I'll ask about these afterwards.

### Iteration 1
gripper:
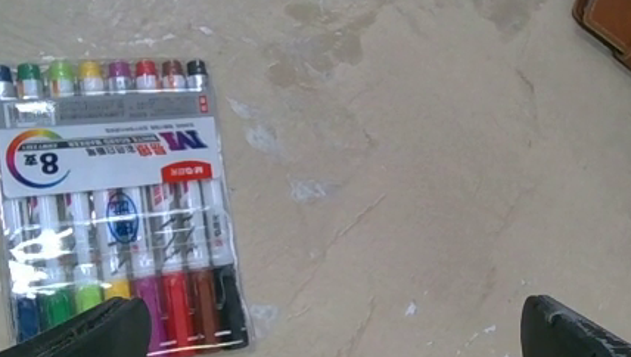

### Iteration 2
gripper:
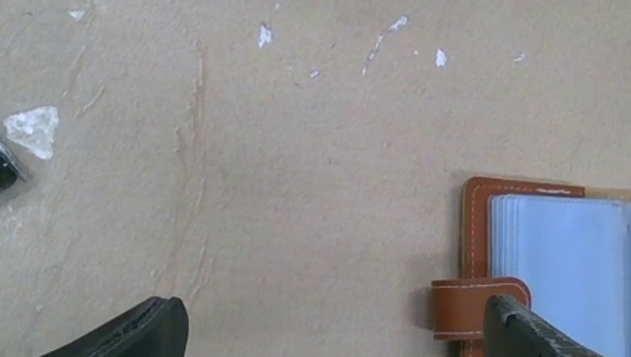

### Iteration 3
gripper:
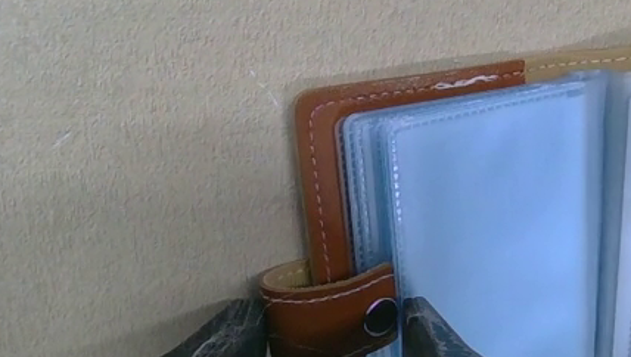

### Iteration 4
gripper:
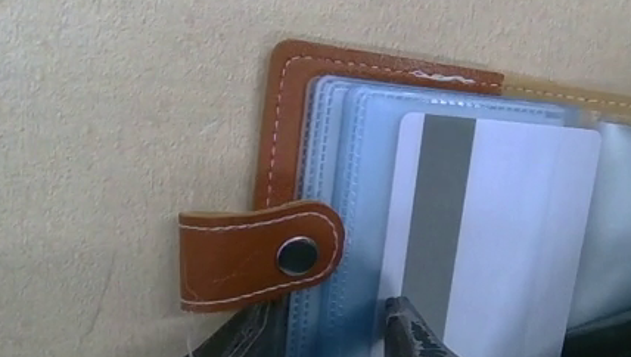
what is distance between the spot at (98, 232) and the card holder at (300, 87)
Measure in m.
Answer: 0.055
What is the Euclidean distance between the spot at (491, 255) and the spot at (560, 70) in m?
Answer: 0.053
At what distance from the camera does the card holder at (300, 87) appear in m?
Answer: 0.146
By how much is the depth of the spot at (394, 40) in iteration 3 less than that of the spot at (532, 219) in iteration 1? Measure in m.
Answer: 0.238
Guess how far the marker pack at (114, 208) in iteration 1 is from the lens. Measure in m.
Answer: 0.289
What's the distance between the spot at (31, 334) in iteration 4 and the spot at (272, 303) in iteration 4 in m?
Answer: 0.054
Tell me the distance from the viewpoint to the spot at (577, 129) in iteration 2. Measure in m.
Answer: 0.267
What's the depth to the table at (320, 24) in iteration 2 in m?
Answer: 0.243
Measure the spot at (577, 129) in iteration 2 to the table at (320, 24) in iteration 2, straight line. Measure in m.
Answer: 0.119
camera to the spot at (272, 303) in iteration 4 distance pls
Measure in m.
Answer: 0.140
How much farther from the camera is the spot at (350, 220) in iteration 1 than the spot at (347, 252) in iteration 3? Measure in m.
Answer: 0.192
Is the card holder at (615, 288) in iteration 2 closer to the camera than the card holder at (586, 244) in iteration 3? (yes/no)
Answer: No.
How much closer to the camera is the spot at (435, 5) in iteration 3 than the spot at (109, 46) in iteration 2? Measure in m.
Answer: 0.079
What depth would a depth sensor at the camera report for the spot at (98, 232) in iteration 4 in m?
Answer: 0.143
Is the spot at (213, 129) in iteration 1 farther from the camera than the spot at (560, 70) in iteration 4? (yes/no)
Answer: Yes.
